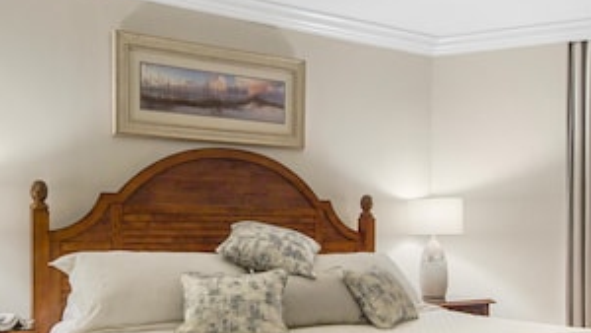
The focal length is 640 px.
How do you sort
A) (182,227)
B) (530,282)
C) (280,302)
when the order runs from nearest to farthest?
1. (280,302)
2. (182,227)
3. (530,282)

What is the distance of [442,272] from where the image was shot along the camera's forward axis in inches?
150

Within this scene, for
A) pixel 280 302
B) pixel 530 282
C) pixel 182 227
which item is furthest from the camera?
pixel 530 282

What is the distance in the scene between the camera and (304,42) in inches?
153

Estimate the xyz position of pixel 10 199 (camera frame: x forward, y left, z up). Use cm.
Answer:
(279, 130, -15)

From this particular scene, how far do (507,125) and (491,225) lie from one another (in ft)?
2.12

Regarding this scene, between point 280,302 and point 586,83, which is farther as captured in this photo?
point 586,83

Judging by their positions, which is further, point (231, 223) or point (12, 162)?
point (231, 223)

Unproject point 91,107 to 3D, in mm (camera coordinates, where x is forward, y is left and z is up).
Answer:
(3079, 1001, 287)

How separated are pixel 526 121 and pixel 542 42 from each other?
488mm

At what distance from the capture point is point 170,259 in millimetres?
2657

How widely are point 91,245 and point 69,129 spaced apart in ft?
1.87

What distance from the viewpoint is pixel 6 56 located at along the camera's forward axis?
285 centimetres

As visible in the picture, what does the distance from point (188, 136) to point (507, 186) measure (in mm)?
2135

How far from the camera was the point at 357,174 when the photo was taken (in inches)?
160

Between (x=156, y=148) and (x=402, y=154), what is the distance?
1.72m

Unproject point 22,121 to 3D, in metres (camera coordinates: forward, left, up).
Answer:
(2.86, 1.26, 0.21)

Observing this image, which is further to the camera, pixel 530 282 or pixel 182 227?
pixel 530 282

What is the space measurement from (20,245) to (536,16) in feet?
10.5

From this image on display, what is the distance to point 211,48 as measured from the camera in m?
3.46

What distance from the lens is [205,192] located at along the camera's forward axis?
11.0ft

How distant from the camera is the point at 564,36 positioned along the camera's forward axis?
426cm

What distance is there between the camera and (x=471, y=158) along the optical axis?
4.36 meters
